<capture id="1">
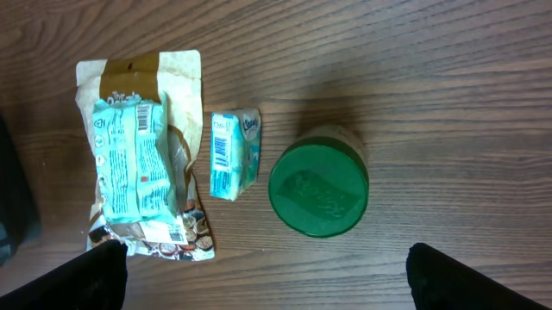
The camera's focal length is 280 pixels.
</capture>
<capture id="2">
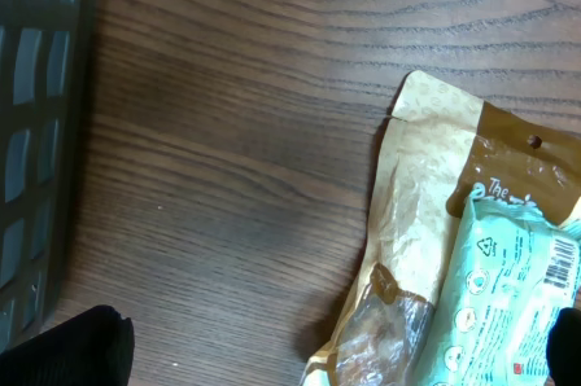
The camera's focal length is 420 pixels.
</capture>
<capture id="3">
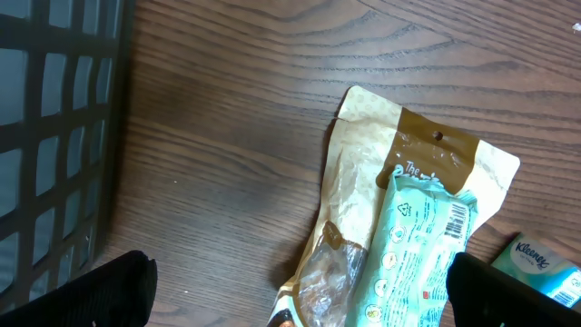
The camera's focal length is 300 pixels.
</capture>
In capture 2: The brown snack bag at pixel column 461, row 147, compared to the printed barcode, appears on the left side in the image.
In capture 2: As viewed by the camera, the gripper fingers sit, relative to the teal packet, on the left.
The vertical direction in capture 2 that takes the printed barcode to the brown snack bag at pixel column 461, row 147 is up.
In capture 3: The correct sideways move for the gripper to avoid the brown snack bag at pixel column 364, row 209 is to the left.
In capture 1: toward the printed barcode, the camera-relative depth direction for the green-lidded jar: farther
